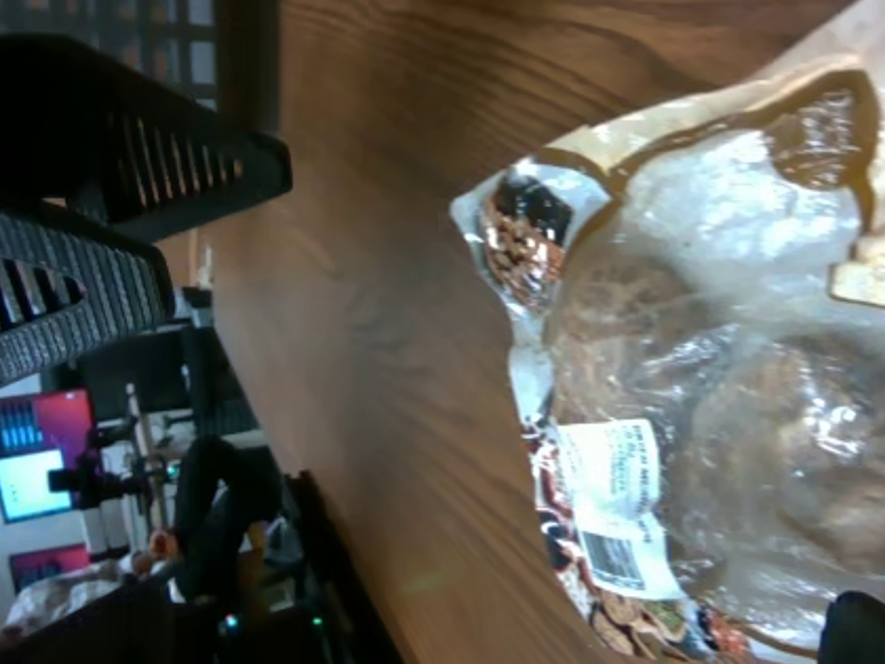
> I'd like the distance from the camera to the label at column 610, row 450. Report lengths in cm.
17.9
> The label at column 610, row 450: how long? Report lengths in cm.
4.7
